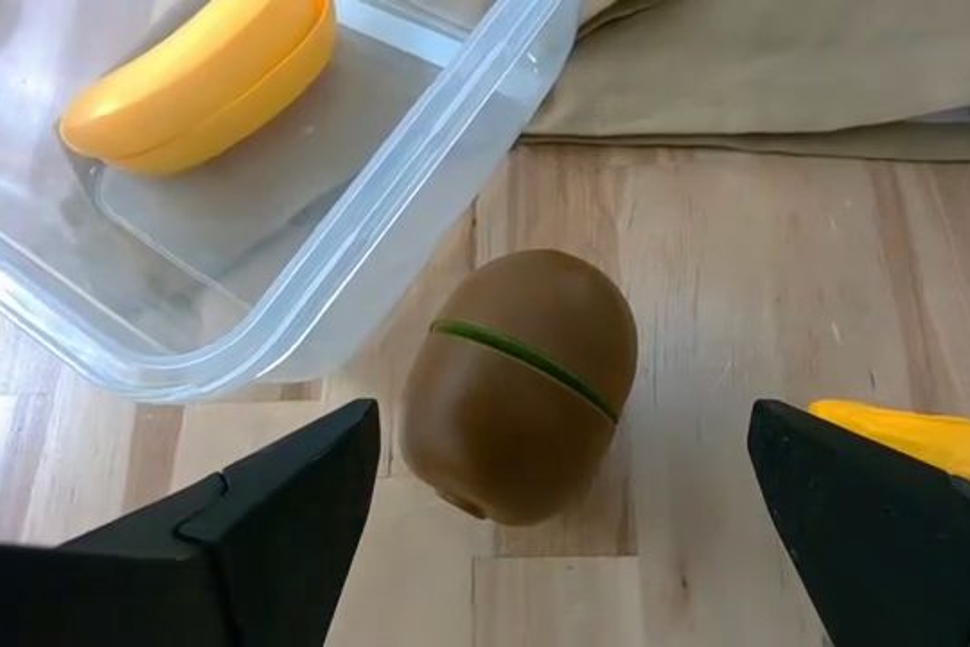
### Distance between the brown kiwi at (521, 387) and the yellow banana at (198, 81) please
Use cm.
14.2 centimeters.

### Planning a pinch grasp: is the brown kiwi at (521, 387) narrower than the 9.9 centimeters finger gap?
Yes.

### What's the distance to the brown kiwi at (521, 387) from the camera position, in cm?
12.4 centimeters.

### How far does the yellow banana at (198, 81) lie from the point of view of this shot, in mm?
176 millimeters.

